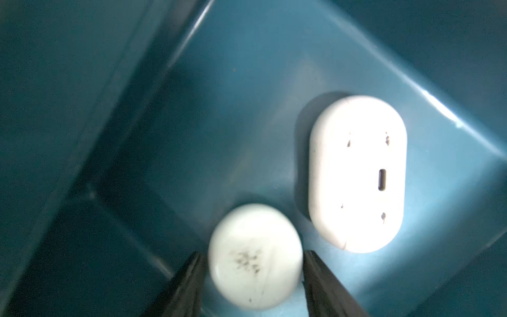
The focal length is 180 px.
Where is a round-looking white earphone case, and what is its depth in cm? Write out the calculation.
Position in the image: (255, 255)
Edge pixels: (207, 255), (302, 258)
Apparent size = √((302 - 207)² + (258 - 255)²) = 95 px
Actual size ≈ 4.7 cm
Depth = focal length × actual size / apparent size = 180 × 4.7 / 95 = 8.9 cm
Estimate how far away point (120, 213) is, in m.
0.123
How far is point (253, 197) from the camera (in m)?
0.110
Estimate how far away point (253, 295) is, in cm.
8.4
